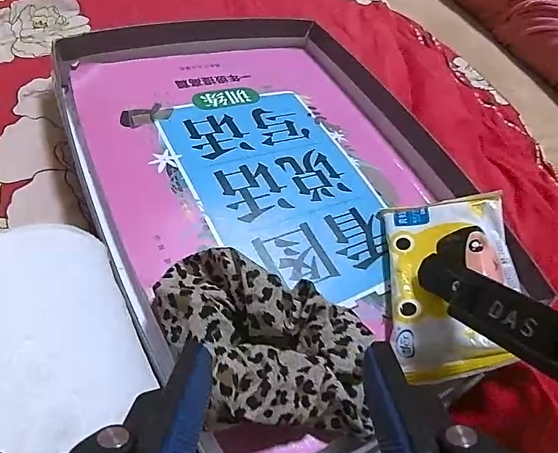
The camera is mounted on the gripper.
- Checking: how far is the point at [352, 336] from my camera right now?
- 7.3 inches.
- Checking: how far is the point at [475, 339] from my camera right now?
- 7.5 inches.
- Checking: how far is the point at [376, 25] from my camera right now?
- 17.9 inches.
- Checking: how far is the point at [342, 198] from my camera right now?
- 10.6 inches.
- Checking: how far is the point at [318, 192] from my camera right now?
- 10.4 inches.
- Checking: how far is the point at [214, 186] from my camera right now?
- 9.7 inches.
